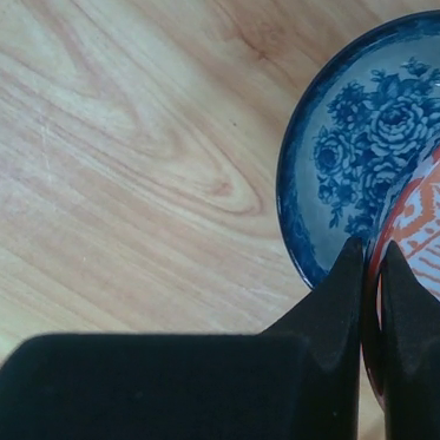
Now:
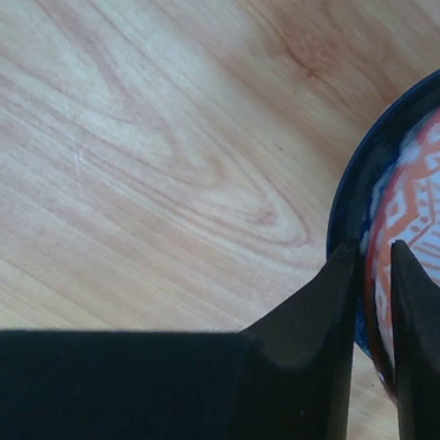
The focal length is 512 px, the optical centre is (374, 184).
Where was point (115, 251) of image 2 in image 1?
[78, 219]
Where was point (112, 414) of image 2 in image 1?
on the gripper
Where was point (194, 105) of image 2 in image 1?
[154, 82]
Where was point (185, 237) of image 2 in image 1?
[146, 206]
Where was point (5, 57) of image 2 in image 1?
out of view
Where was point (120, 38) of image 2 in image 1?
[86, 19]
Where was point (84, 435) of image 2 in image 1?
on the gripper
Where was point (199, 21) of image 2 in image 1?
[159, 6]
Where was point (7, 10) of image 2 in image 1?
out of view
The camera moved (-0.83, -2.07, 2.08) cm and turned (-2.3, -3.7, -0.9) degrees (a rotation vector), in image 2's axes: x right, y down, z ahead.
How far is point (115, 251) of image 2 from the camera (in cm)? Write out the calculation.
In image 1: (78, 219)
Lens distortion: small
Corrected for the turn = (78, 219) rotated by (2.3, 3.7, 0.9) degrees = (121, 193)
Disparity in y = 193 - 251 = -58 px
Pixels from centre = 193 - 184 = 9 px
Depth = (focal length * move down - pixels from centre * move ahead) / disparity = (512 * (-2.07) - 9 * 2.08) / (-58) = (-1059.84 - 18.72) / (-58) = -1078.56 / (-58) = 18.6 cm
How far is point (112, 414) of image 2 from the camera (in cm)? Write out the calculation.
In image 1: it moves with the camera, so can't triangulate
Depth ≈ 3.1 cm
